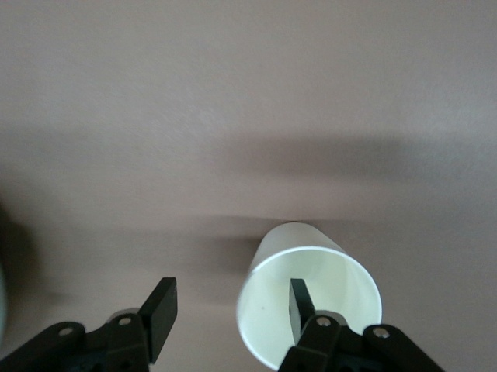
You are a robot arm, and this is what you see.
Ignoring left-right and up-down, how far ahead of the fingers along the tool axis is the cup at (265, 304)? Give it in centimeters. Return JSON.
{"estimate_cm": 3.5}

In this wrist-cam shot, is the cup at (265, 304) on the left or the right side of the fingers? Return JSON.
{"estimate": "right"}

